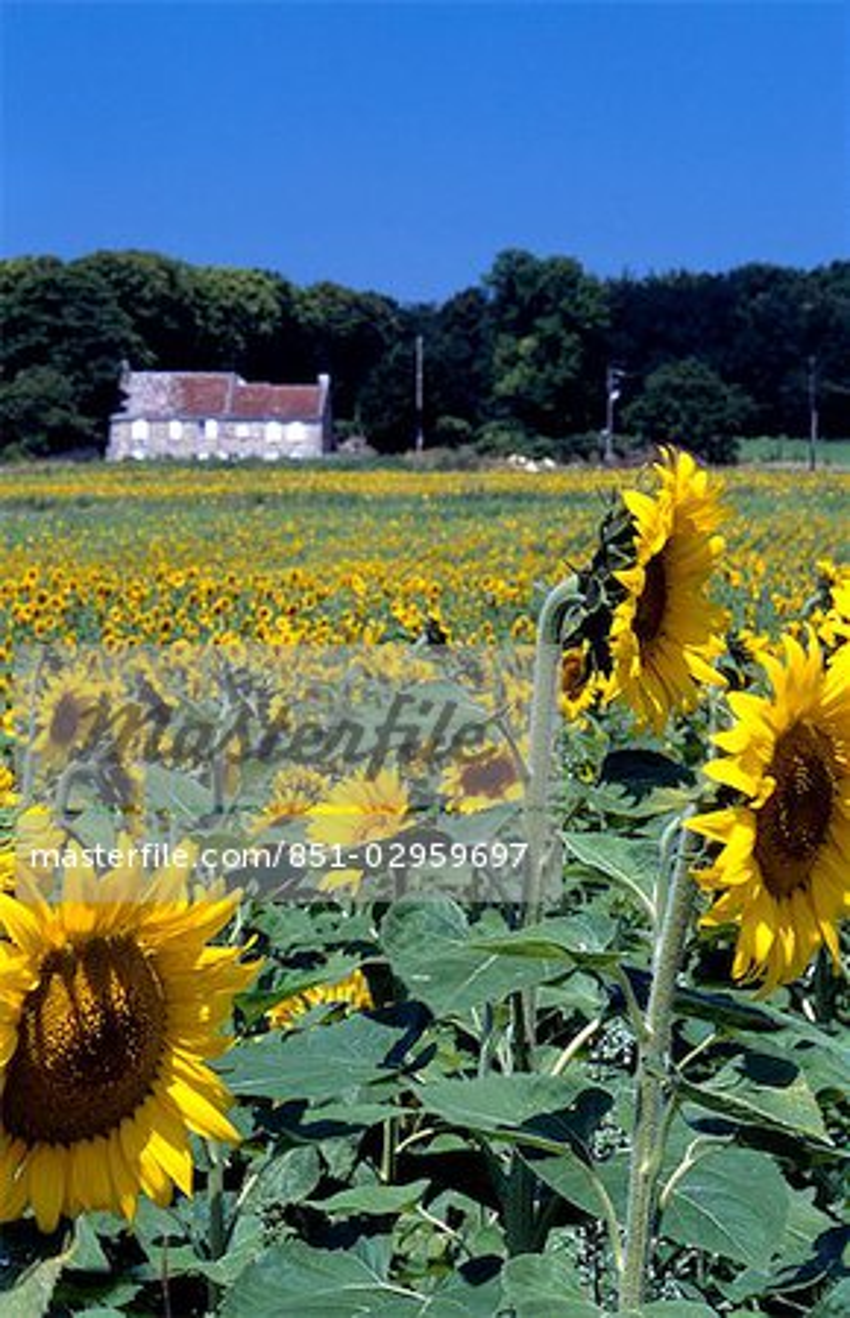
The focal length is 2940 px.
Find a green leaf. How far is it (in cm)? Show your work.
Position in the image: (315, 1061)
Edges: (224, 1076), (400, 1044)
Apparent size = √((400 − 224)² + (1076 − 1044)²) = 179 px
Actual size ≈ 16.5 cm
Distance = focal length × actual size / apparent size = 2940 × 16.5 / 179 = 271.0 cm
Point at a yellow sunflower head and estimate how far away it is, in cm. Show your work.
Position in the image: (666, 596)
Edges: (655, 730), (684, 455)
Apparent size = √((684 − 655)² + (730 − 455)²) = 277 px
Actual size ≈ 26.1 cm
Distance = focal length × actual size / apparent size = 2940 × 26.1 / 277 = 277.0 cm
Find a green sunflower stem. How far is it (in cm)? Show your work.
Position in the image: (534, 883)
Edges: (517, 1252), (552, 590)
Apparent size = √((552 − 517)² + (1252 − 590)²) = 663 px
Actual size ≈ 61.5 cm
Distance = focal length × actual size / apparent size = 2940 × 61.5 / 663 = 272.7 cm
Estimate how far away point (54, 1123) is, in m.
2.692
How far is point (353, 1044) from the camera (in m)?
2.723
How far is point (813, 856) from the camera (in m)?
2.715
